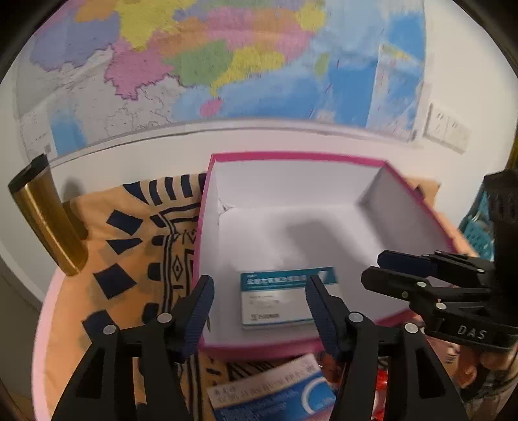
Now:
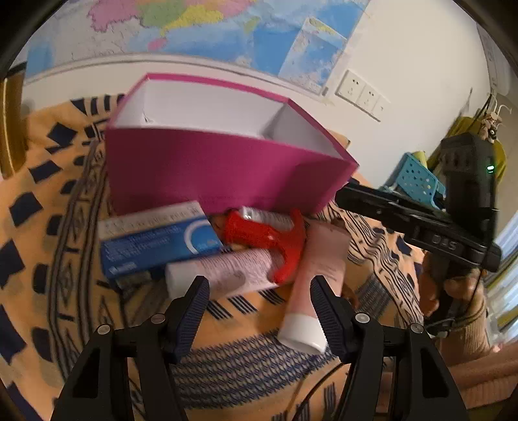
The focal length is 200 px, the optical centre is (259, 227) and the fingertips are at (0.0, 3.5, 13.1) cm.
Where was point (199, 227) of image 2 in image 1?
[315, 386]
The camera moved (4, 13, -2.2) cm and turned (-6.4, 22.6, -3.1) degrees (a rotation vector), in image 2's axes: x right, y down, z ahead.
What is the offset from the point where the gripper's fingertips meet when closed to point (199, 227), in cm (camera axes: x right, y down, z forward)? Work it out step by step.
In image 1: (315, 386)
Lens distortion: too large to triangulate
Depth by eye ≈ 17.9 cm
Right of the camera ≈ -5.6 cm
Down from the camera ≈ 0.0 cm
From the fingertips = (right, down, depth) - fingertips = (-5.6, 0.0, 17.9) - (0.0, 3.5, 13.1) = (-5.6, -3.5, 4.8) cm
Between the fingers? no
